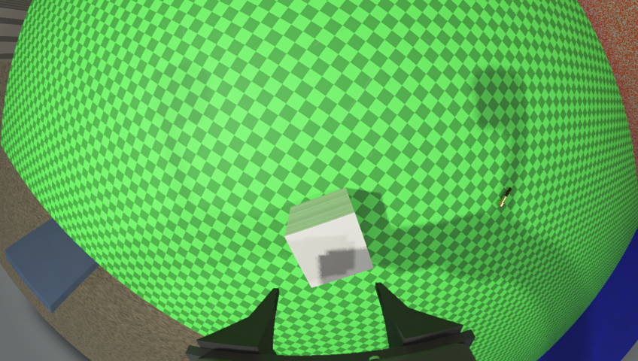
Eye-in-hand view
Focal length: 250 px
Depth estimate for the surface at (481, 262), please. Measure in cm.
27.3 cm
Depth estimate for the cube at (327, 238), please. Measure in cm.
18.9 cm
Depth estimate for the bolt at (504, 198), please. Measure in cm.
23.8 cm
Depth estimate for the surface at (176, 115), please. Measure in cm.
21.1 cm
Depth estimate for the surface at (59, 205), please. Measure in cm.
23.9 cm
